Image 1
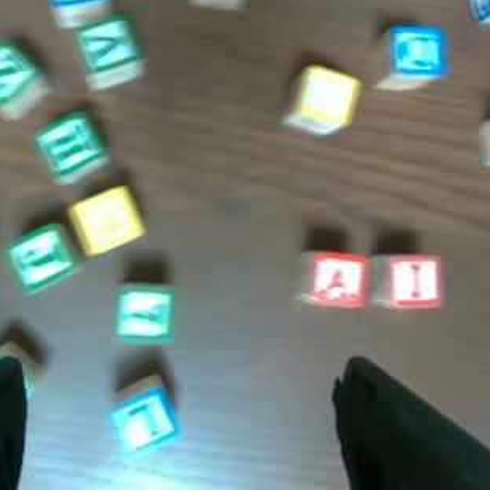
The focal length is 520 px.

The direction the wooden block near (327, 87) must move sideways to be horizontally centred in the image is left.
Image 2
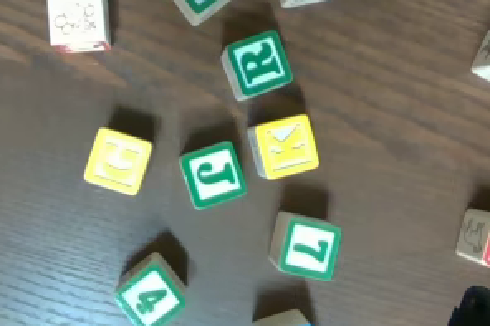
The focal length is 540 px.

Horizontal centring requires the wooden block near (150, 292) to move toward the right.
